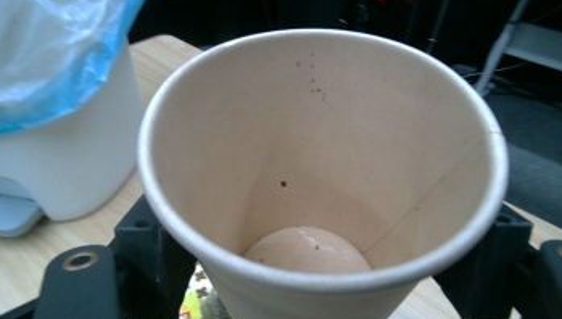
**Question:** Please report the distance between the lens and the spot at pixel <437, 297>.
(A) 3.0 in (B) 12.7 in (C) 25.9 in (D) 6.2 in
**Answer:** (B)

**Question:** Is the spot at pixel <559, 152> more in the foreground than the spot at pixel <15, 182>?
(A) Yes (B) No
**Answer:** (B)

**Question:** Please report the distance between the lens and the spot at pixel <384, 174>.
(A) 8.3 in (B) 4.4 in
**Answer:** (B)

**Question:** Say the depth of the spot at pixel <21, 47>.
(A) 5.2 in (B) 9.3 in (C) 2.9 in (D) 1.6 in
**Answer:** (B)

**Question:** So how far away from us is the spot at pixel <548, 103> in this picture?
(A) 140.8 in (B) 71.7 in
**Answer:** (B)

